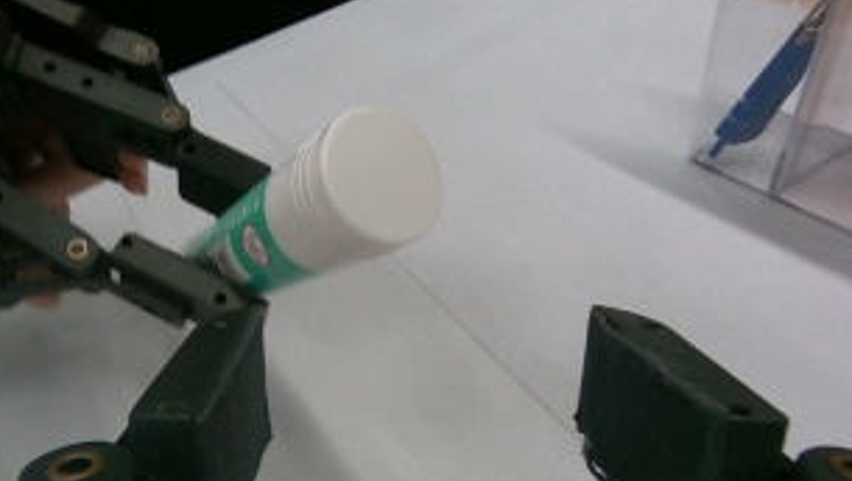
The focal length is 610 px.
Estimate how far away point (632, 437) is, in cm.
8.7
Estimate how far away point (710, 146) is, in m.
0.263
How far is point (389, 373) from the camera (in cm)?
22.6
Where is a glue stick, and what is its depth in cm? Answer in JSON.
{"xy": [347, 199], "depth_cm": 11.0}
